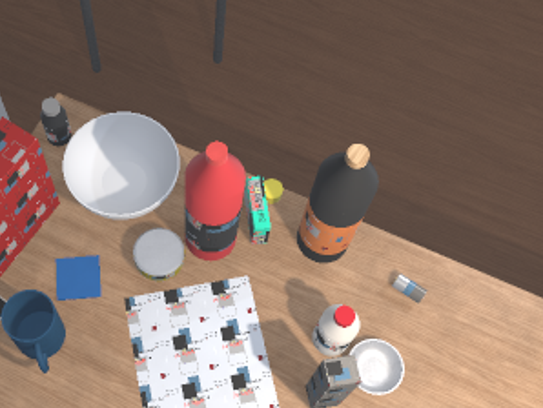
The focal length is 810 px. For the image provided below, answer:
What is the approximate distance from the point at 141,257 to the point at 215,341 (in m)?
0.182

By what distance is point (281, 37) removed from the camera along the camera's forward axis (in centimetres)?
259.2

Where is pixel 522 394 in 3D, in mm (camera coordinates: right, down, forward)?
(388, 298, 1317)

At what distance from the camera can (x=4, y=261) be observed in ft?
4.219

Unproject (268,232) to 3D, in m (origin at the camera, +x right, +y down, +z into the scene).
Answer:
(-0.005, 0.046, 1.332)

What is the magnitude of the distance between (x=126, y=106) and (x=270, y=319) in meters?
1.293

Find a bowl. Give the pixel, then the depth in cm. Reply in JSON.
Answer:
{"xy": [378, 367], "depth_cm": 130.6}

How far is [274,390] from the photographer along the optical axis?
127.7 cm

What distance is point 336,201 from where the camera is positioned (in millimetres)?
1160

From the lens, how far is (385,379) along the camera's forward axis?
1299 mm

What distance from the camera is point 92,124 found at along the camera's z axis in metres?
1.363

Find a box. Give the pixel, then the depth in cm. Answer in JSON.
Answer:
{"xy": [257, 210], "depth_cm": 132.4}

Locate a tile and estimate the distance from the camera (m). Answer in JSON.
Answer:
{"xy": [79, 277], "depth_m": 1.316}

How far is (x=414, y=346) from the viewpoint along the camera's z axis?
1330 mm

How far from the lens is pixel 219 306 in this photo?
1324mm
